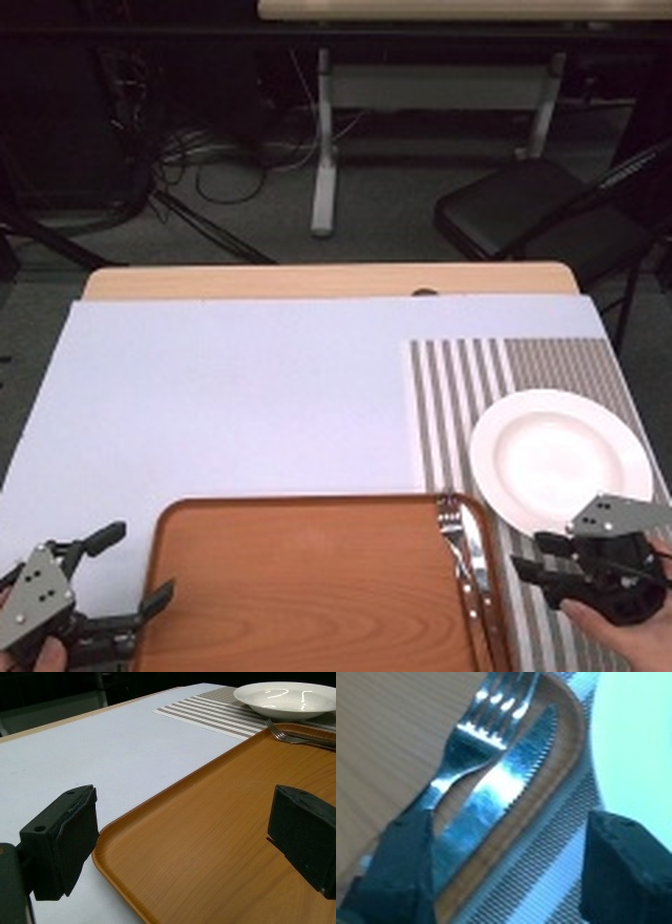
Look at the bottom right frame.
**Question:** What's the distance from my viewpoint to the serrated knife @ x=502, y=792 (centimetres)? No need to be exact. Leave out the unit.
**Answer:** 19

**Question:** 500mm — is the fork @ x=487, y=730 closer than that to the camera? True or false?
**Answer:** True

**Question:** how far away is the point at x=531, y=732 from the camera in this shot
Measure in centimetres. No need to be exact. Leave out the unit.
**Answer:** 20

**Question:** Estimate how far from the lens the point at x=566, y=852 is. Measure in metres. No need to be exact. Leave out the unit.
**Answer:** 0.19

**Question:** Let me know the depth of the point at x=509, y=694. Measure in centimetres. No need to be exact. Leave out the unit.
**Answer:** 21

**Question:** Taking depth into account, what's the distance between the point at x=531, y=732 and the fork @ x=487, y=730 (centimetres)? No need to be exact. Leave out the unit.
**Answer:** 2

